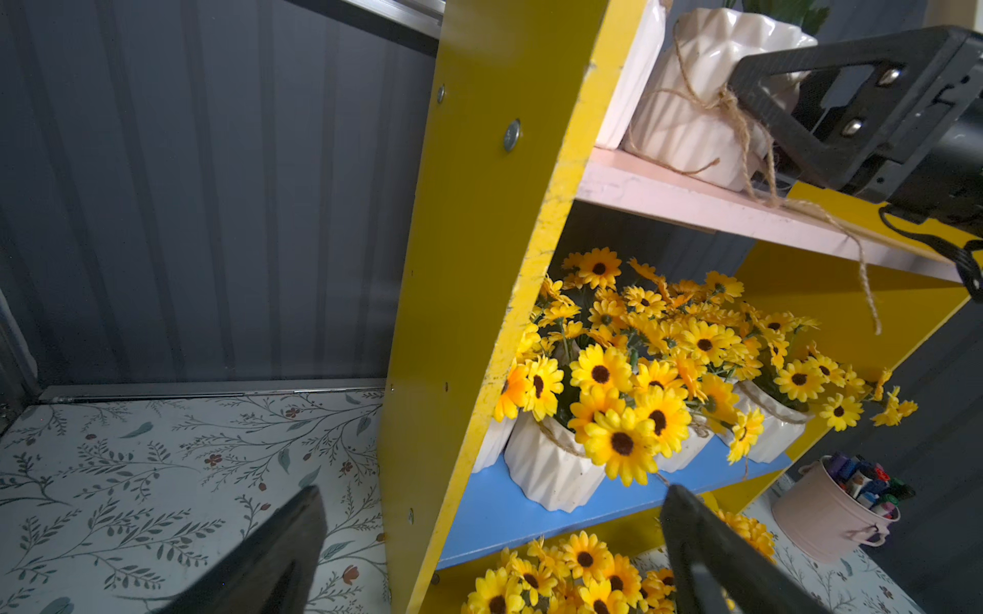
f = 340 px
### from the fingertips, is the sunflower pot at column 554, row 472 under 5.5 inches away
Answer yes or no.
No

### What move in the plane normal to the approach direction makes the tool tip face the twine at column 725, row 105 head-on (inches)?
Right 5.1 inches / up 3.7 inches

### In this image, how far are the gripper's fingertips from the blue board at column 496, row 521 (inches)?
8.6 inches

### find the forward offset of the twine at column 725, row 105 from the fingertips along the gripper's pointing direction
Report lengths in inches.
6.2 inches

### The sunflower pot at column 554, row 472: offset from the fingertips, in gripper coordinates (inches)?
Right 2.0 inches / down 6.0 inches / forward 5.2 inches

